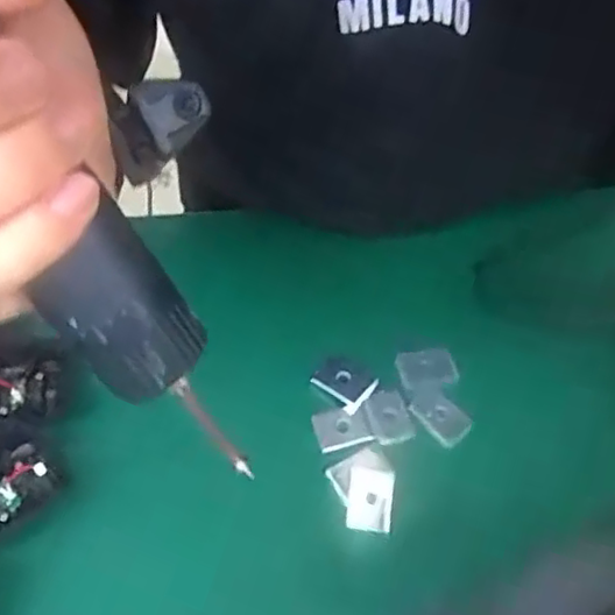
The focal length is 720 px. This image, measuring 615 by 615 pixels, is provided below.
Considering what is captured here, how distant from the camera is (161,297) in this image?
0.206m

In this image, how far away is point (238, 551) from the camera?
36.3 cm

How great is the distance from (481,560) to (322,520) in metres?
0.078

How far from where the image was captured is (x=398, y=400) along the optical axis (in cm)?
37.2

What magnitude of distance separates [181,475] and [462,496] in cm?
14.0

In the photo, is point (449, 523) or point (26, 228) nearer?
point (26, 228)

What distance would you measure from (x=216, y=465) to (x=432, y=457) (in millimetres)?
110

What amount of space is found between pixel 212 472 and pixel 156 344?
185 millimetres

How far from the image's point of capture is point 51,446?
1.131 feet

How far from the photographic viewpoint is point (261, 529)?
36.7 centimetres

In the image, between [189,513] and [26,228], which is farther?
[189,513]

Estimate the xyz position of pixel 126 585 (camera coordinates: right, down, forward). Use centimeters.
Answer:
(-8.6, 13.2, 34.5)

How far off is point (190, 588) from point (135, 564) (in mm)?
29

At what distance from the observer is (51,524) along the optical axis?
0.338 meters

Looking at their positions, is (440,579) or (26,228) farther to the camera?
(440,579)

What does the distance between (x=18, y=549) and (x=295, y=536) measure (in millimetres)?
131

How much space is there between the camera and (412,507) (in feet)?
1.173

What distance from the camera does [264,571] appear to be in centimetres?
36.0

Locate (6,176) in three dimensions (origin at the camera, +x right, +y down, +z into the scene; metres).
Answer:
(-0.069, -0.030, 0.161)

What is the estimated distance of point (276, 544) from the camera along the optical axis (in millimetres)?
364

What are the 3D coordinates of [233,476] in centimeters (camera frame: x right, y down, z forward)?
(-3.8, 8.8, 37.5)
